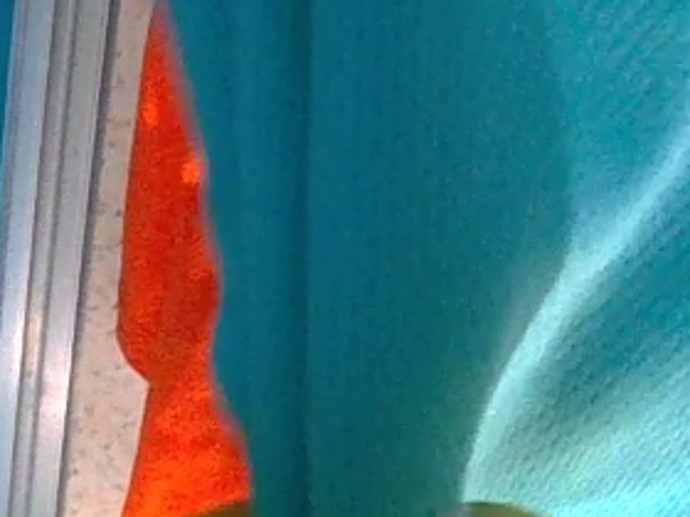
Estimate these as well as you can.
For the spot at pixel (592, 338) versus the spot at pixel (3, 488), closer to the camera is the spot at pixel (592, 338).
The distance between the camera and the spot at pixel (328, 387) comes out to 0.088 m.
The spot at pixel (16, 276) lies at a distance from the spot at pixel (600, 454) of about 0.206 m.
Relative to the camera, the spot at pixel (681, 240) sits at a depth of 0.135 m.
